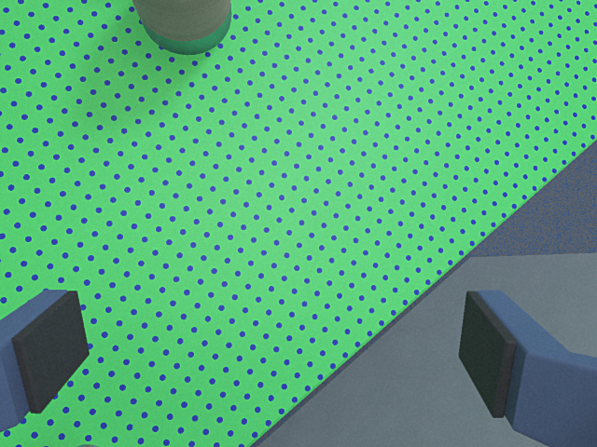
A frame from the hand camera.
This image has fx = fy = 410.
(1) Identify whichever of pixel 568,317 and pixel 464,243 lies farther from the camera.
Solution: pixel 568,317
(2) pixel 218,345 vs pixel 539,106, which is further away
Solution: pixel 539,106
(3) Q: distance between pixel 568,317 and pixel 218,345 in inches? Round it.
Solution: about 25 inches
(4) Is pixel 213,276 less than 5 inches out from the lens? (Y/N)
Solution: N
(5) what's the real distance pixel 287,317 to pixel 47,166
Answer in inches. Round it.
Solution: about 6 inches
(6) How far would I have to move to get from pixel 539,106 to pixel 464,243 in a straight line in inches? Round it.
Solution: about 4 inches
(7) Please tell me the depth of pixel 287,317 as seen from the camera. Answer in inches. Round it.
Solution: about 9 inches
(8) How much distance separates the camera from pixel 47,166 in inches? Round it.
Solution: about 9 inches
